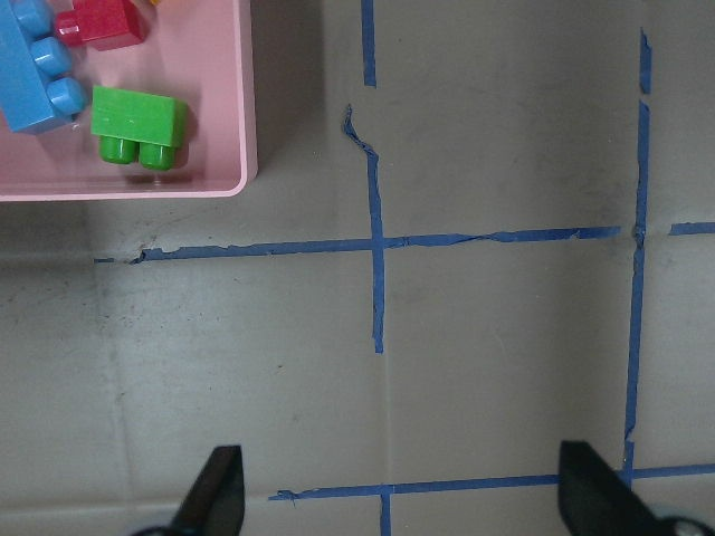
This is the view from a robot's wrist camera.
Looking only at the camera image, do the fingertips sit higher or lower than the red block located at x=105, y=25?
Lower.
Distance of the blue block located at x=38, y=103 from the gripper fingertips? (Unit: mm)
Approx. 402 mm.
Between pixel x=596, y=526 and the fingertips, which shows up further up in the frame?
The fingertips.
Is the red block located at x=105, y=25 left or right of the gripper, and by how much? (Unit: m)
0.209 m left.
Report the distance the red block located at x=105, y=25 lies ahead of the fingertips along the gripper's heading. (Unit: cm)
Approx. 26.4 cm.
